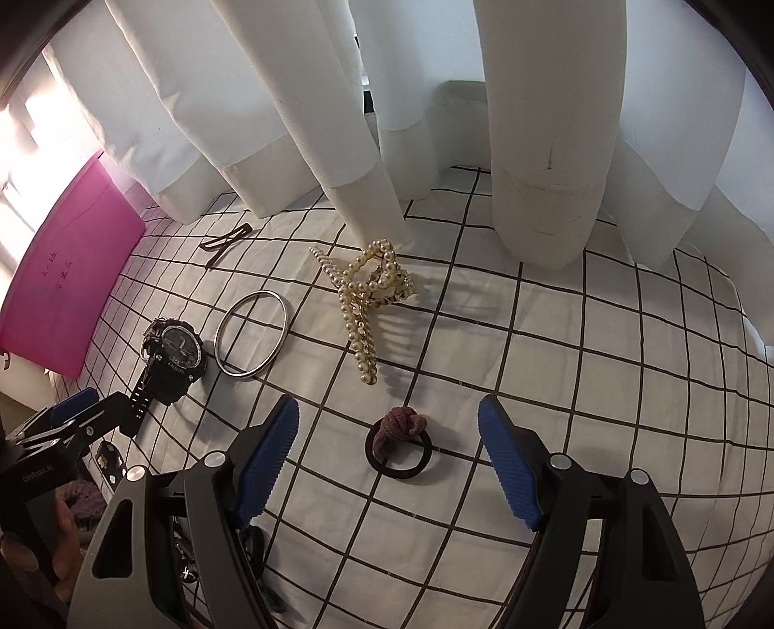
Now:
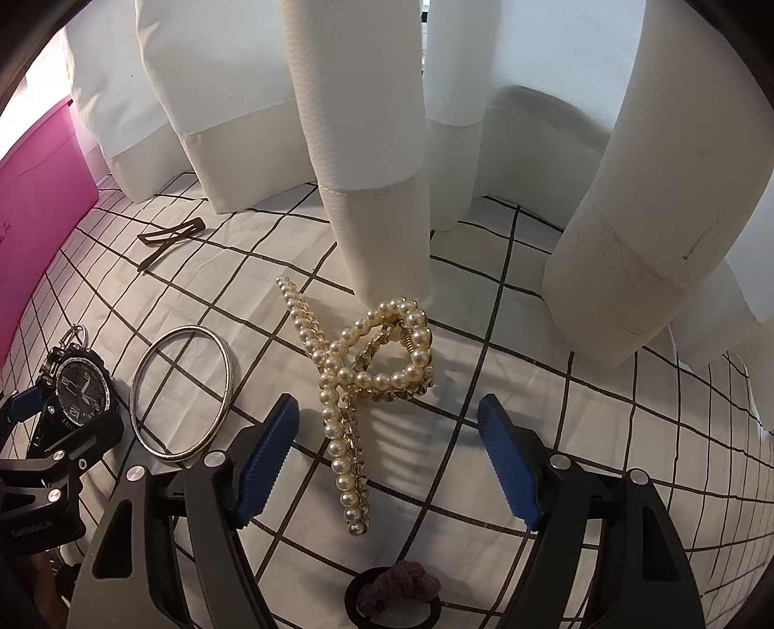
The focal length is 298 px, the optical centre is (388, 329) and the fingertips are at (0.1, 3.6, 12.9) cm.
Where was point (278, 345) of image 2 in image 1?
[316, 289]
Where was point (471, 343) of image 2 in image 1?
[442, 266]
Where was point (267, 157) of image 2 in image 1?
[287, 173]
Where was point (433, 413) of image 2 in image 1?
[416, 311]
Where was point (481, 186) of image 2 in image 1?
[444, 161]
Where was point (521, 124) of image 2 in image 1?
[459, 109]
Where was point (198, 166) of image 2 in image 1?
[238, 187]
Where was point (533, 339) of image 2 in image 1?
[488, 257]
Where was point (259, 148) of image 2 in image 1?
[280, 168]
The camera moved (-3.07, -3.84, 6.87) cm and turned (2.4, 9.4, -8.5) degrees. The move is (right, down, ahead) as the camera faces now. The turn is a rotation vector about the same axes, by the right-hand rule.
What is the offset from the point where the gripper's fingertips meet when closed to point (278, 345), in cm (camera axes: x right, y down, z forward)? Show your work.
Same point in image 1: (316, 289)
Lens distortion: small
Corrected for the turn = (316, 289) rotated by (-2.4, -9.4, 8.5) degrees = (269, 285)
Shift in y = 285 - 345 = -60 px
Pixels from centre = 285 - 329 = -44 px
Depth = (focal length × move down - pixels from centre × move ahead) / shift = (298 × (-3.84) - (-44) × 6.87) / (-60) = (-1144.32 - (-302.28)) / (-60) = -842.04 / (-60) = 14.0 cm
Right of the camera ≈ -5.5 cm
Down from the camera ≈ 0.8 cm
Offset = (right, down, depth) - fingertips = (-5.5, 0.8, 14.0) - (0.1, 3.6, 12.9) = (-5.6, -2.8, 1.1) cm
Between the fingers? no
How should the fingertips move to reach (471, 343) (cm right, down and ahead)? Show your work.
Same point in image 1: (442, 266)
Lens distortion: small
Corrected for the turn = (442, 266) rotated by (-2.4, -9.4, 8.5) degrees = (400, 285)
Shift in x = 400 - 471 = -71 px
Pixels from centre = 400 - 388 = 12 px
Depth = (focal length × move right - pixels from centre × move ahead) / shift = (298 × (-3.07) - 12 × 6.87) / (-71) = (-914.86 - 82.44) / (-71) = -997.3 / (-71) = 14.0 cm
Right of the camera = (x - centre x) × depth / focal length = (471 - 388) × 14.0 / 298 = 3.9 cm
Down from the camera = (y - centre y) × depth / focal length = (343 - 329) × 14.0 / 298 = 0.7 cm
Offset = (right, down, depth) - fingertips = (3.9, 0.7, 14.0) - (0.1, 3.6, 12.9) = (3.8, -2.9, 1.1) cm
Between the fingers? no
